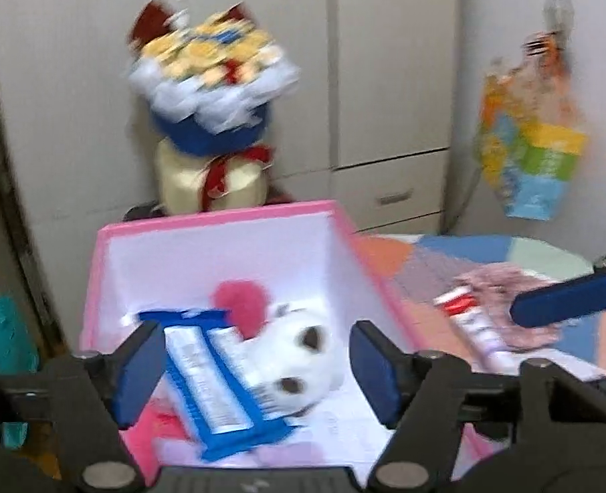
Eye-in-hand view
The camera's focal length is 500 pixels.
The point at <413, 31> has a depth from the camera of one thousand sixty-three millimetres.
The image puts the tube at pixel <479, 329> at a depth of four hundred thirty-four millimetres.
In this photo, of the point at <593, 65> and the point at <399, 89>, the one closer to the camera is the point at <593, 65>.
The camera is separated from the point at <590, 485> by fifty-five millimetres.
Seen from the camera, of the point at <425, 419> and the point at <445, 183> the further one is the point at <445, 183>.
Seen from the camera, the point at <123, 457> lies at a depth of sixty-four millimetres.
